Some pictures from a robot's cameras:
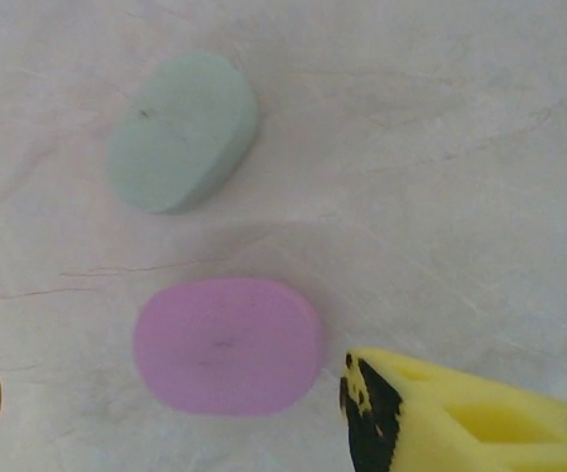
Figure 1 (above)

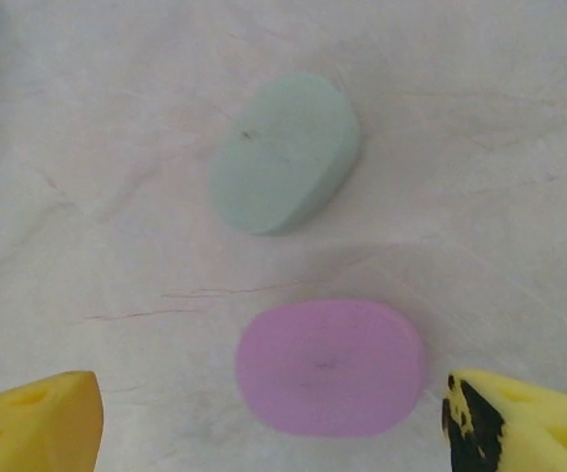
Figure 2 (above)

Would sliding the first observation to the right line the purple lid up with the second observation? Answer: yes
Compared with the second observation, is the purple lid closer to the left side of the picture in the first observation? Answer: yes
